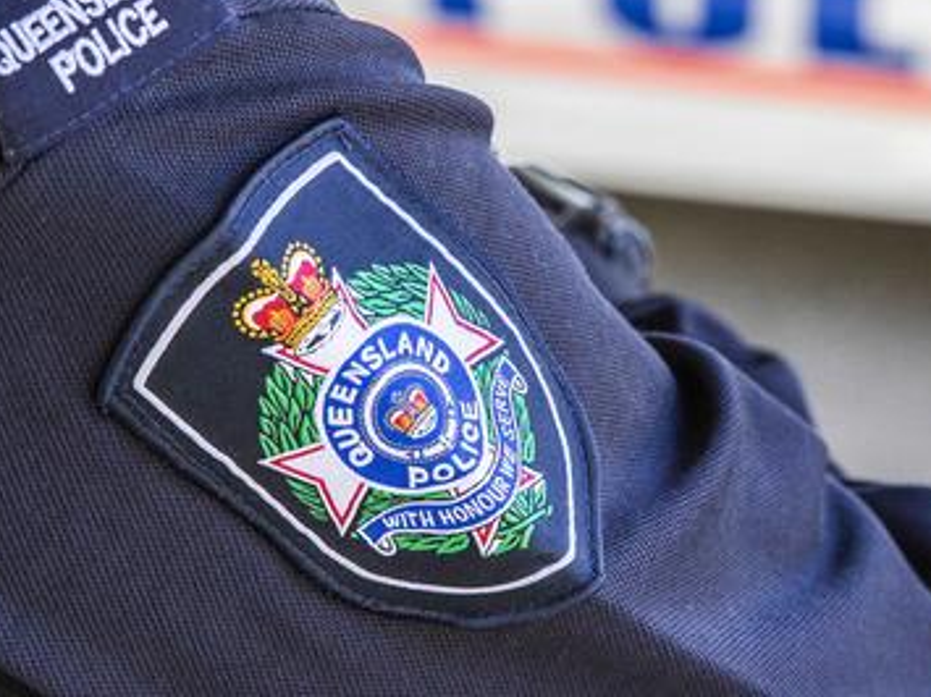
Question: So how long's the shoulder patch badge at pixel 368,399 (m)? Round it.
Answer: 0.10 metres.

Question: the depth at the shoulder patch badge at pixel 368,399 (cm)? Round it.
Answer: Maybe 79 centimetres.

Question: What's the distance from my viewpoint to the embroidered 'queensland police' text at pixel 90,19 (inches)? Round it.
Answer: Looks like 31 inches.

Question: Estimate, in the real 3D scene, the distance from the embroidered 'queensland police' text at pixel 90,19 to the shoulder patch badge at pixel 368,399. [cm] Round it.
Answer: About 9 centimetres.

